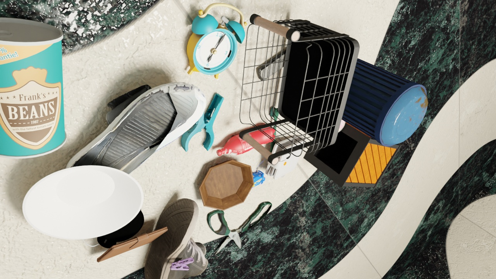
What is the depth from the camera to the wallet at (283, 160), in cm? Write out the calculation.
Edges: (297, 136), (274, 179)
Physical span parallel to the image plane ≈ 11.9 cm
Apparent span = √((297 - 274)² + (179 - 136)²) = 49 px
Focal length ≈ 360 px
Depth = focal length · physical span / apparent span = 360 · 11.9 / 49 = 87.4 cm
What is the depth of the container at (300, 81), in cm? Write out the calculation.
Edges: (272, 21), (272, 163)
Physical span parallel to the image plane ≈ 25.8 cm
Apparent span = 163 - 21 = 142 px
Depth = focal length · physical span / apparent span = 360 · 25.8 / 142 = 65.4 cm
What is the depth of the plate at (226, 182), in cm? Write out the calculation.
Edges: (200, 185), (253, 185)
Physical span parallel to the image plane ≈ 11.9 cm
Apparent span = 253 - 200 = 53 px
Depth = focal length · physical span / apparent span = 360 · 11.9 / 53 = 80.8 cm
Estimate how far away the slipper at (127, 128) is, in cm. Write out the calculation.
Edges: (68, 167), (184, 83)
Physical span parallel to the image plane ≈ 23.8 cm
Apparent span = √((184 - 68)² + (167 - 83)²) = 143 px
Depth = focal length · physical span / apparent span = 360 · 23.8 / 143 = 59.9 cm
